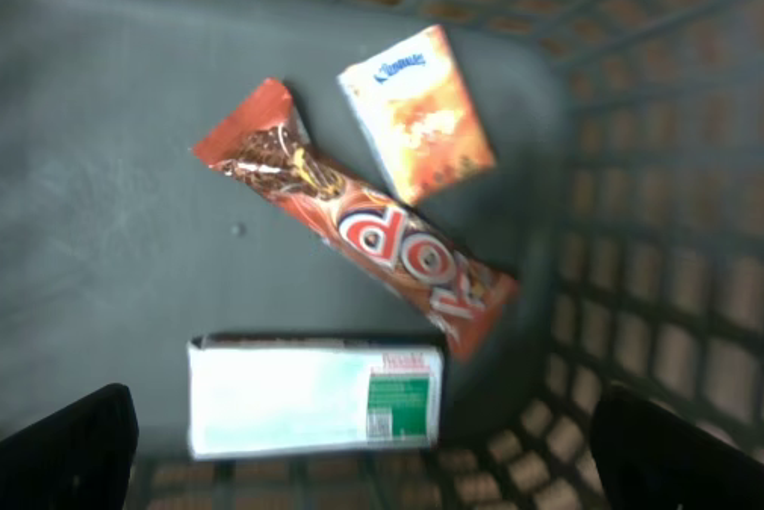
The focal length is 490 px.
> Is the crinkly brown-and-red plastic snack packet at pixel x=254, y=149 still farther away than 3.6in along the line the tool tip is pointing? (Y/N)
Y
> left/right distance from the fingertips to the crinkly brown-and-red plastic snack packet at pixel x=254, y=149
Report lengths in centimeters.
4.8cm left
